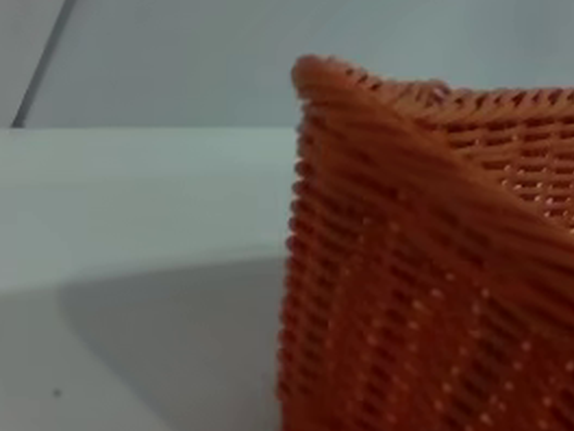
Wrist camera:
### Could you estimate how far the spot at pixel (157, 136) is from the camera, in cm? Return JSON.
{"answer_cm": 51.4}

### How far is the spot at pixel (457, 27) from where the picture was taken, in cm? Return JSON.
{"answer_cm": 63.6}

### Please estimate how far the spot at pixel (157, 136) lies from the spot at pixel (101, 25). Report lengths in cm. Return JSON.
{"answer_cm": 6.8}

### Give the 3D distance separating the spot at pixel (366, 133) and the spot at pixel (79, 251). Report lengths in cm. Return JSON.
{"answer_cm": 13.2}

### How far is the spot at pixel (101, 25) from where the picture was taken, in cm? Return JSON.
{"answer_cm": 45.7}

### Farther one, the spot at pixel (79, 251) or the spot at pixel (525, 225)? Return JSON.
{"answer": "spot at pixel (79, 251)"}

### Quick one: depth of the spot at pixel (366, 133), in cm? Return JSON.
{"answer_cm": 29.8}

### Quick one: depth of the spot at pixel (462, 9), in cm? Return JSON.
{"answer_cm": 62.7}

